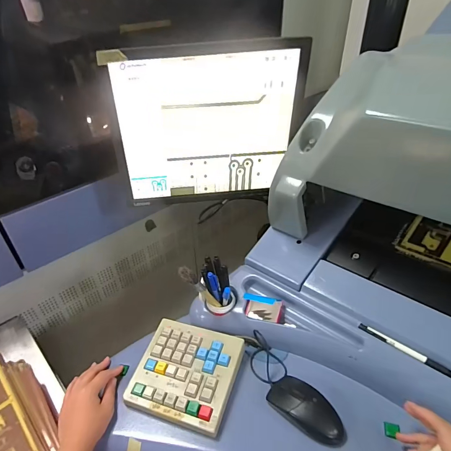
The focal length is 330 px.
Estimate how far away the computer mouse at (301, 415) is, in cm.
48.9
